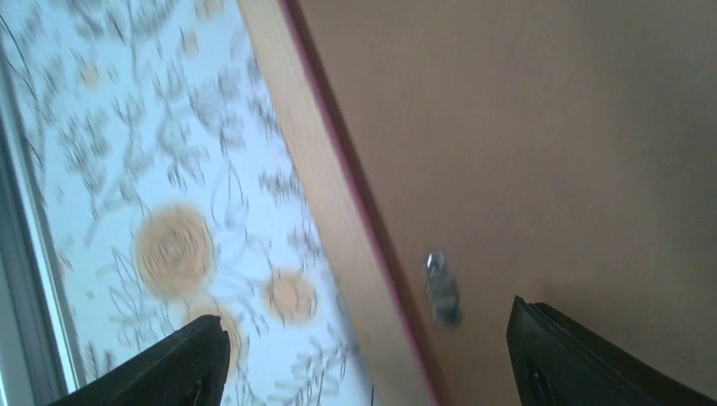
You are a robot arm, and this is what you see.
Prompt: Depth to the spot at pixel (378, 22), please.
Response: 0.129 meters

Prompt: Does the spot at pixel (120, 350) sit beyond the 0.12 meters mark from the camera? Answer yes or no.
Response: Yes

Prompt: How far into the scene is the spot at pixel (425, 383), counting from the camera?
Response: 0.109 meters

Prompt: What depth does the camera see the spot at pixel (626, 156) at?
Response: 0.106 meters

Prompt: Find the distance between the spot at pixel (425, 383) and the spot at pixel (378, 22).
Response: 0.121 meters

